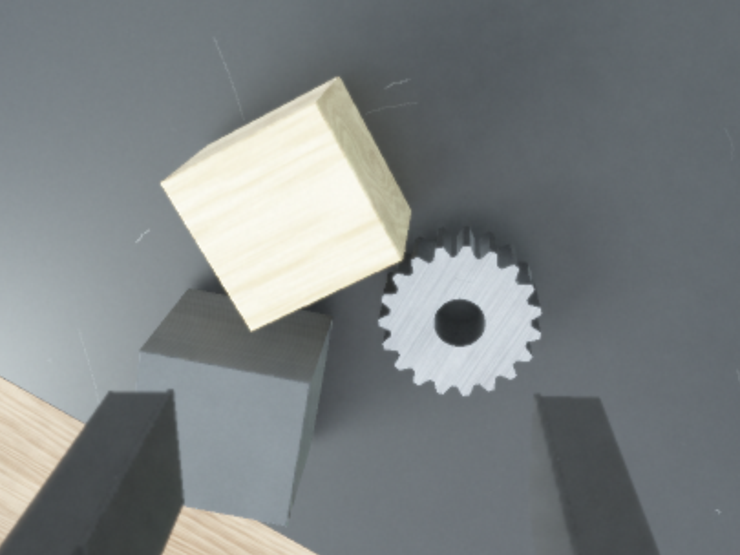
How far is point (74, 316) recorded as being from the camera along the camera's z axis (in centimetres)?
27.6

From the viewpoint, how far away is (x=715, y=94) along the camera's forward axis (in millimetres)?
235

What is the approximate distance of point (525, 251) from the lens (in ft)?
0.838

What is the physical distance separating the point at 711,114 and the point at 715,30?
22 millimetres

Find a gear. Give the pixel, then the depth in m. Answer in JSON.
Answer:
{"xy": [465, 340], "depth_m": 0.251}

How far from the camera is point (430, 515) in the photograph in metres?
0.289

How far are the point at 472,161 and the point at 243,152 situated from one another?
69 millimetres

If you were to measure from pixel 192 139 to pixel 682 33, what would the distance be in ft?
0.444

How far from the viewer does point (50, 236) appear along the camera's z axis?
0.267 m

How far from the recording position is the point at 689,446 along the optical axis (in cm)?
27.2

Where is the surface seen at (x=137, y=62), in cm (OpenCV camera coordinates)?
(-6.3, -5.9, 24.7)

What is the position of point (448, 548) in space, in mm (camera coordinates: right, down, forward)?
(26, 88, 293)

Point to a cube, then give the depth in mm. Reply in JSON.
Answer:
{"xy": [293, 205], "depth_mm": 212}

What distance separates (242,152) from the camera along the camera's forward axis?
0.686ft

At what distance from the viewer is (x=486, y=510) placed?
0.286 meters
